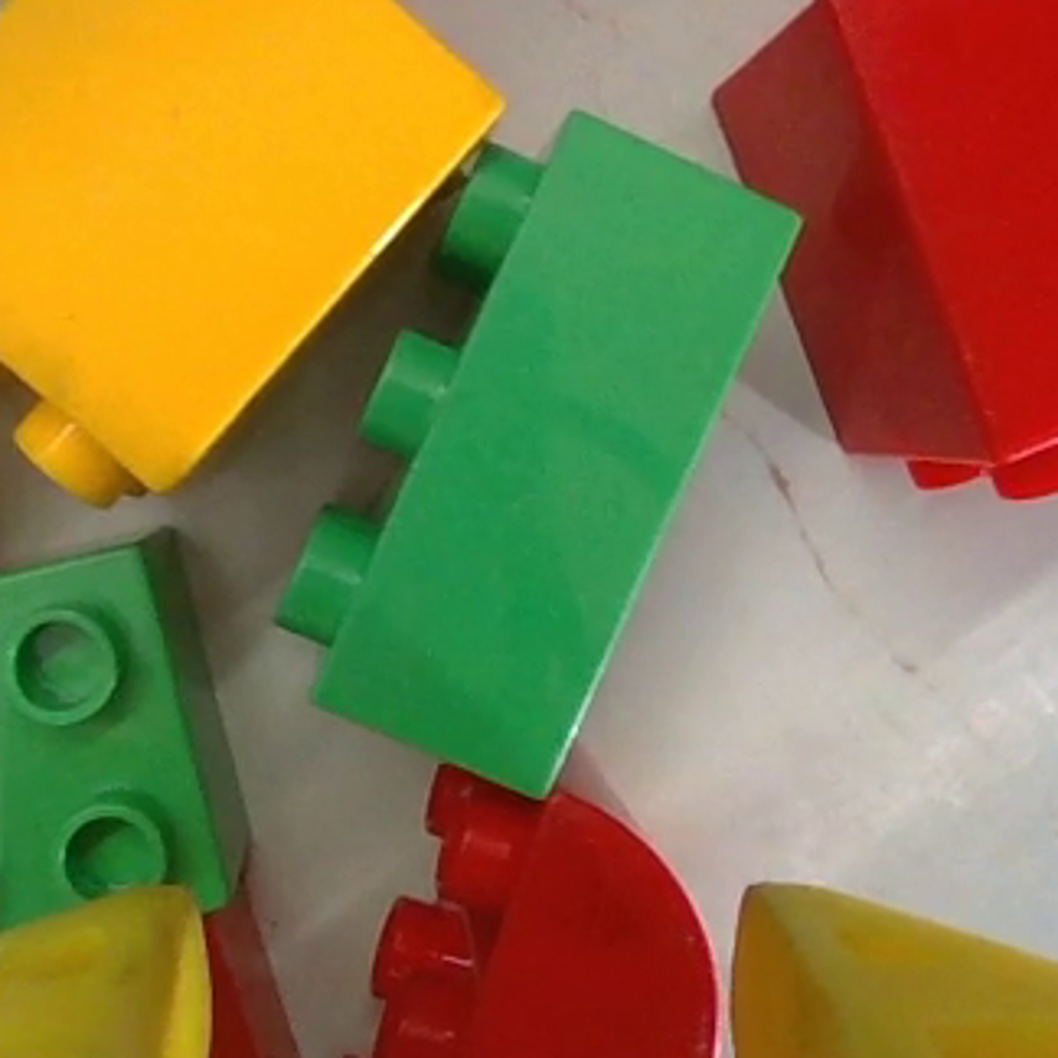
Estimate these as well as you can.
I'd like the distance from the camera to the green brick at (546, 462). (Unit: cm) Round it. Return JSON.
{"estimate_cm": 9}
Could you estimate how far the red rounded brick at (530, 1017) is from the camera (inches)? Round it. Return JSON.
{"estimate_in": 4}
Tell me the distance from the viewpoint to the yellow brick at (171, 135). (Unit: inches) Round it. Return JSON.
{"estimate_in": 4}
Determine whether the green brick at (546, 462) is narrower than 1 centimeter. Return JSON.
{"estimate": false}
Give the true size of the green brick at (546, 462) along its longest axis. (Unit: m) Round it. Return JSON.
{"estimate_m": 0.05}
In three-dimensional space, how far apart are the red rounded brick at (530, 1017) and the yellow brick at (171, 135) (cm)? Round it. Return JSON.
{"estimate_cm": 7}
